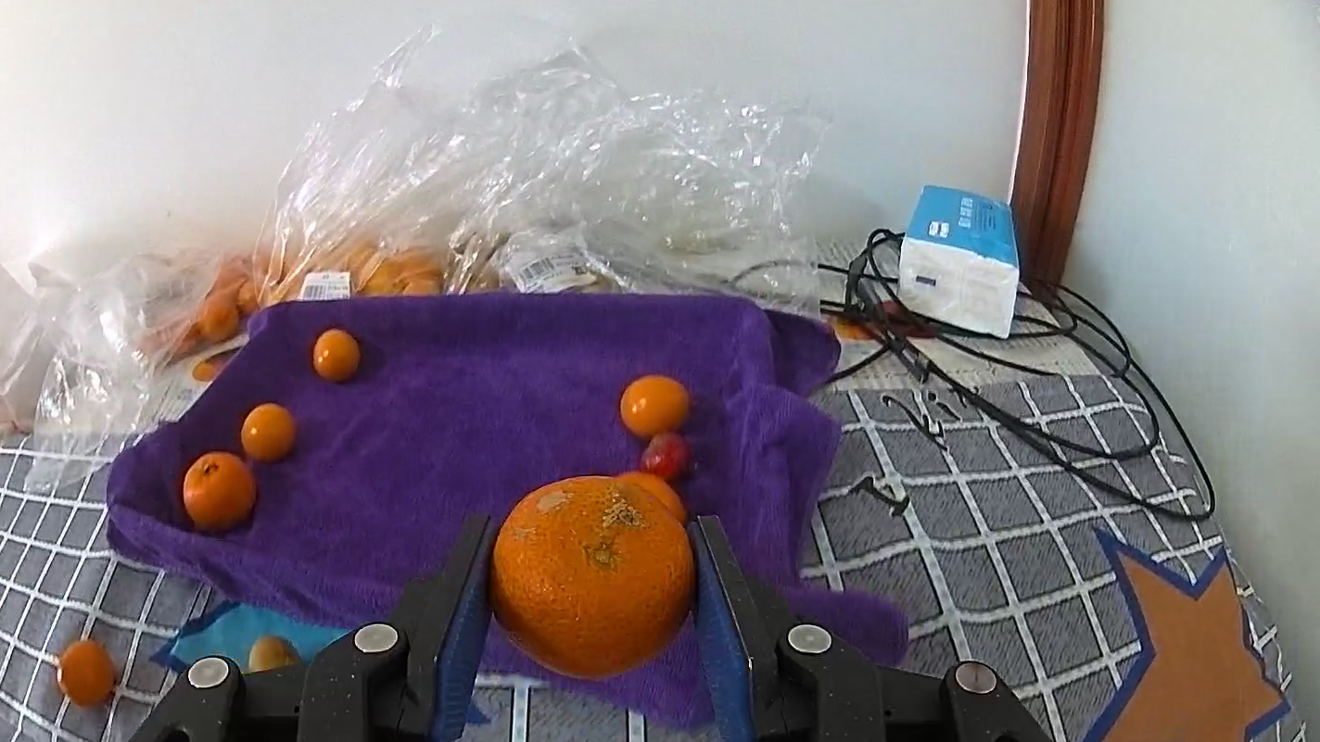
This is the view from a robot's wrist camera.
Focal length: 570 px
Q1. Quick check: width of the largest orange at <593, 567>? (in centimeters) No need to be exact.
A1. about 4 centimeters

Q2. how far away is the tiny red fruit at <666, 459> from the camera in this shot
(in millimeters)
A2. about 251 millimeters

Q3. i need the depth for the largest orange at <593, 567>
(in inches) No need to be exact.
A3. about 4 inches

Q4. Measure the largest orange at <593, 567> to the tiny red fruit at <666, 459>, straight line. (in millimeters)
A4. about 158 millimeters

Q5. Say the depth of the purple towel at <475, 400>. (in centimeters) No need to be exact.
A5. about 32 centimeters

